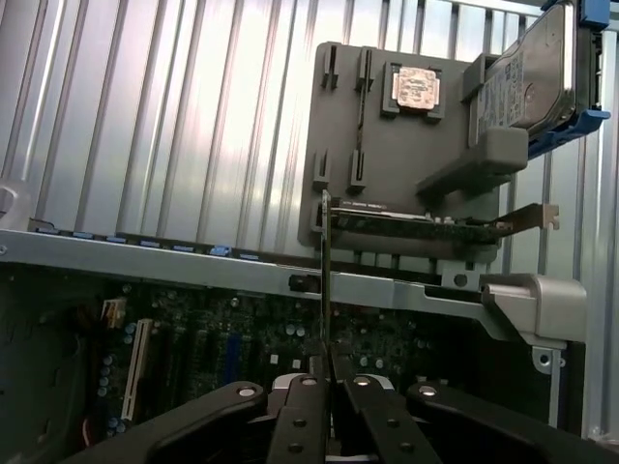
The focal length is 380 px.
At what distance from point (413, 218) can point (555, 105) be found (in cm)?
12.7

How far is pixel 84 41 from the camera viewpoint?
0.395 metres

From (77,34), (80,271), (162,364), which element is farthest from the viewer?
(77,34)

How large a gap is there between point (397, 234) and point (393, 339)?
102 millimetres

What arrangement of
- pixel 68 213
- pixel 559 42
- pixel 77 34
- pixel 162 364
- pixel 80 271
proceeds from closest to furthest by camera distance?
1. pixel 80 271
2. pixel 559 42
3. pixel 162 364
4. pixel 68 213
5. pixel 77 34

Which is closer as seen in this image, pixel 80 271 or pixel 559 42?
pixel 80 271

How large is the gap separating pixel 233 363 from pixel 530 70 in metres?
0.353

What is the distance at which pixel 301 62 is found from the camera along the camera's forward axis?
40.9 centimetres

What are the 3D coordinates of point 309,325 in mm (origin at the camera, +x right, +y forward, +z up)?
(1, 361, -84)

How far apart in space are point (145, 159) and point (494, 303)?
13.34 inches

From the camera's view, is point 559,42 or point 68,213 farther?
point 68,213

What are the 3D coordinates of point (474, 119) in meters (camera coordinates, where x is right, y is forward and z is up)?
(0.166, 0.379, 0.118)

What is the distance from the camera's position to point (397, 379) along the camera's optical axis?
0.360 meters

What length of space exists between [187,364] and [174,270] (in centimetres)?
17.4

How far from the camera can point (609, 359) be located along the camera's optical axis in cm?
39.4

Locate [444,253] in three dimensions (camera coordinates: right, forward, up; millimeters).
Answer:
(140, 391, -17)

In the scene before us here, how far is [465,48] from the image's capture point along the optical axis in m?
0.424

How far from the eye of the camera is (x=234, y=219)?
0.382 m

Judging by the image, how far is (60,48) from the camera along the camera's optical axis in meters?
0.392

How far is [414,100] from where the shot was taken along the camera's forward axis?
0.389 meters

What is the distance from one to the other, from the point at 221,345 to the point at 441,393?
0.284 metres

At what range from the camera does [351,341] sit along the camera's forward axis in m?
0.362

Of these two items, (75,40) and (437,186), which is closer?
(437,186)
